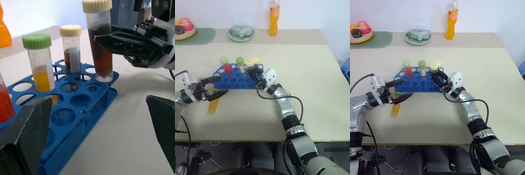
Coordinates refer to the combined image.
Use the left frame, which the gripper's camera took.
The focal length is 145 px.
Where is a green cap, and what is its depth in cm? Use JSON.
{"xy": [37, 42], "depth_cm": 17.2}
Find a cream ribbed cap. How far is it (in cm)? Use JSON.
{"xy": [97, 6], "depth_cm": 17.9}
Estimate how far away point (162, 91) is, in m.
0.277
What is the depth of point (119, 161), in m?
0.164
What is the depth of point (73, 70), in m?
0.260
